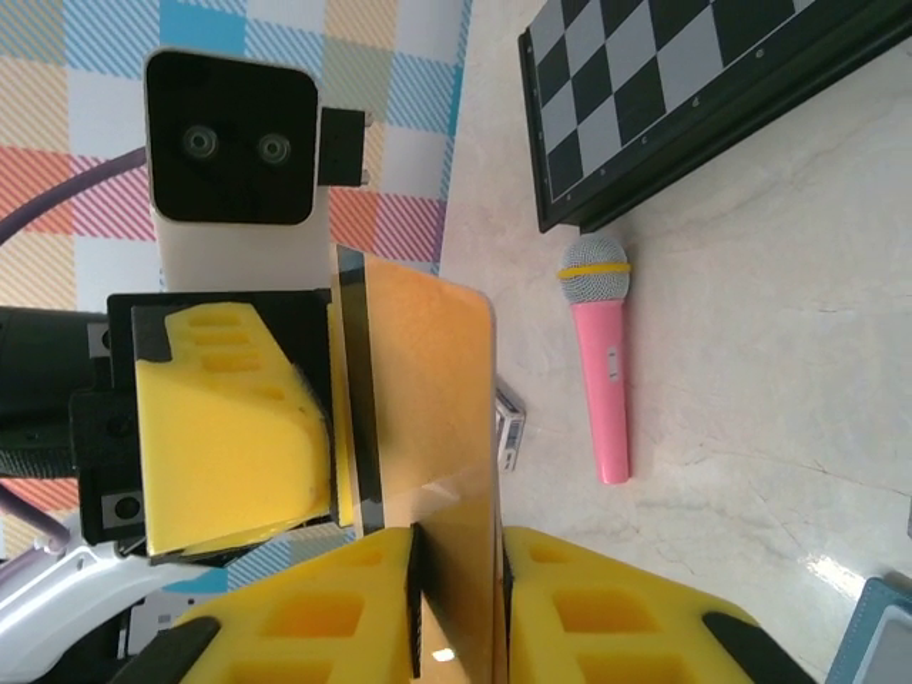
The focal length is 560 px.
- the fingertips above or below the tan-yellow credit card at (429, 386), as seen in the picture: below
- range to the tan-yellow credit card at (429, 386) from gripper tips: 1 in
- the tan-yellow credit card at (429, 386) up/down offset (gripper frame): up by 1 in
